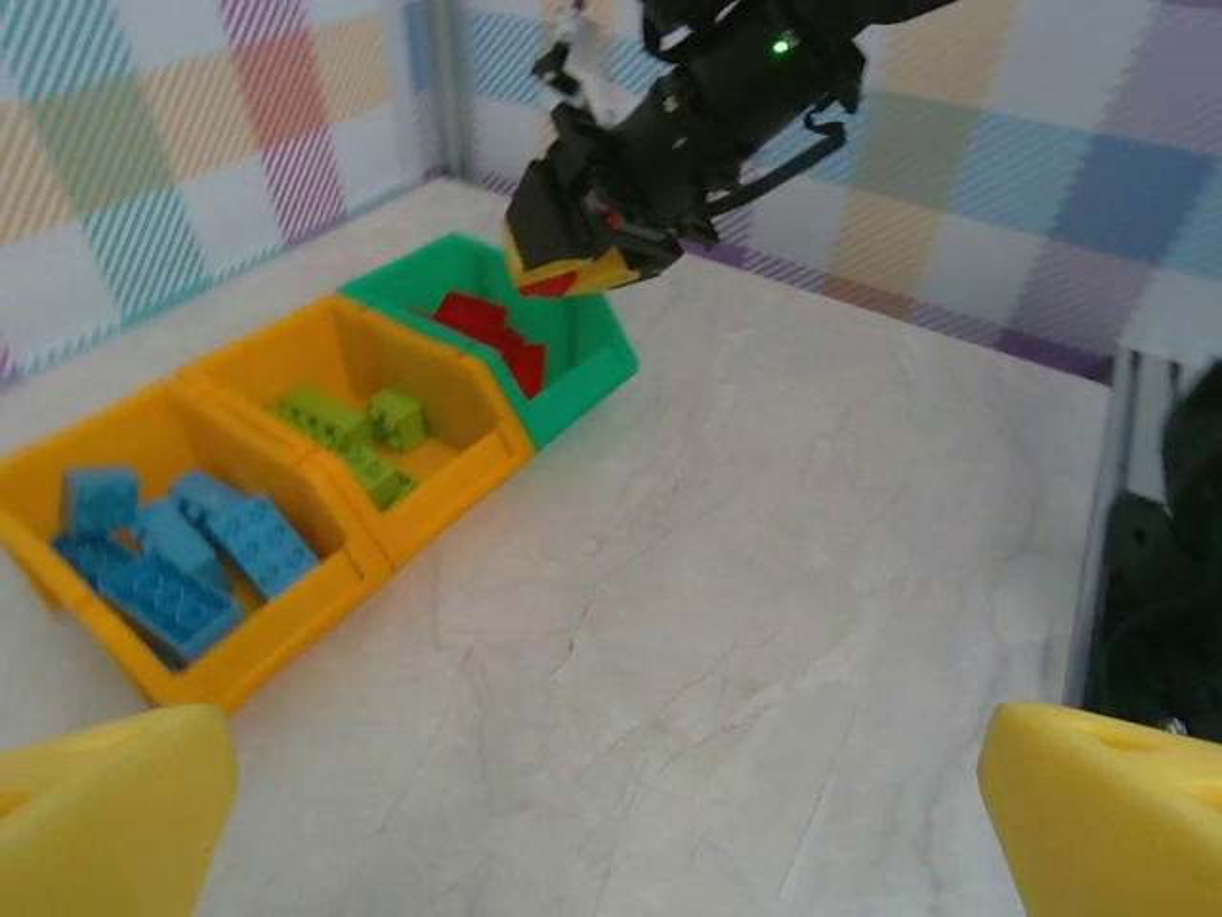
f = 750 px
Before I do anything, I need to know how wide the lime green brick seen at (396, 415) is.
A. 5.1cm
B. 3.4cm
B
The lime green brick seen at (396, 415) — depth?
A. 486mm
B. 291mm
A
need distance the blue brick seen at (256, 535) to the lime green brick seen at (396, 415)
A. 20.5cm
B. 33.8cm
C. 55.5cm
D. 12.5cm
D
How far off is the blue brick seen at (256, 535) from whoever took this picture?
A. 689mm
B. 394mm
B
